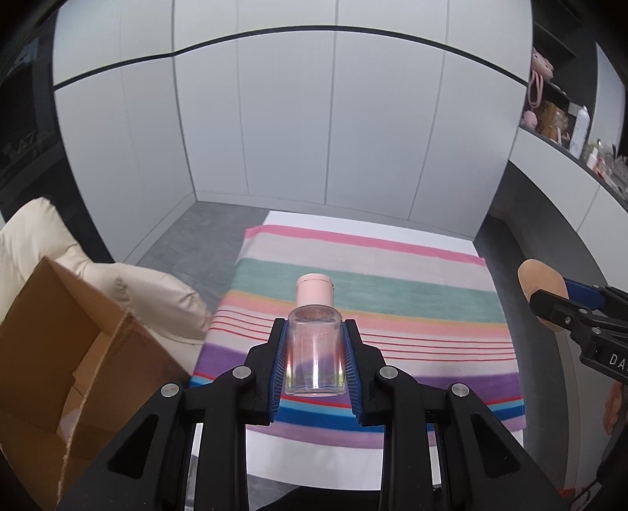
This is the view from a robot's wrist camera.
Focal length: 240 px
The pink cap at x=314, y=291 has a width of 19 mm.
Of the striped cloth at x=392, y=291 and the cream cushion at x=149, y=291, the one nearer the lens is the cream cushion.
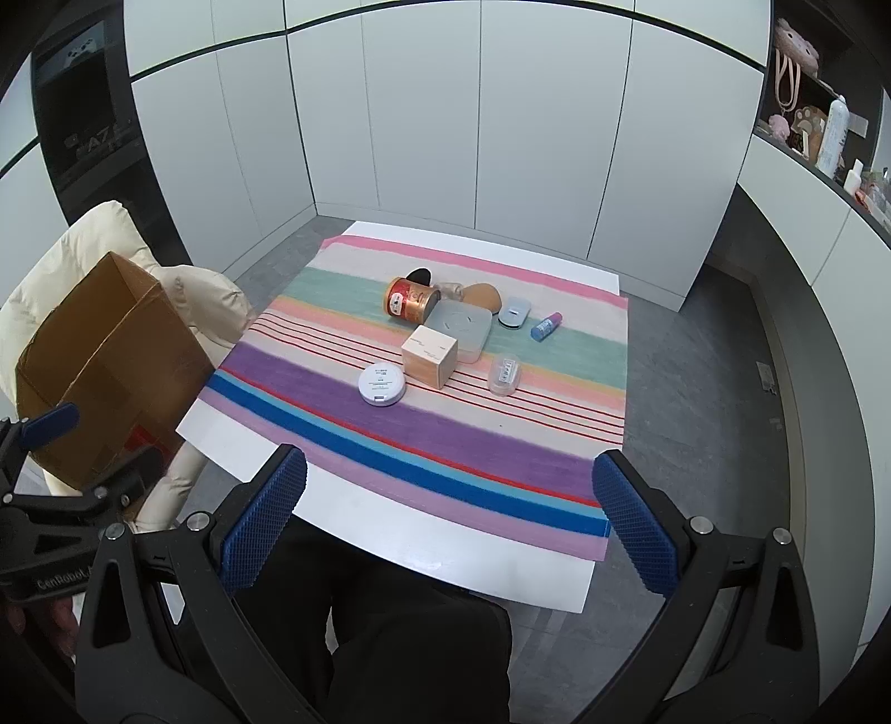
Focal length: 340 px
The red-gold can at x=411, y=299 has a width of 68 mm.
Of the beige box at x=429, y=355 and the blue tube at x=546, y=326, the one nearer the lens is the beige box.
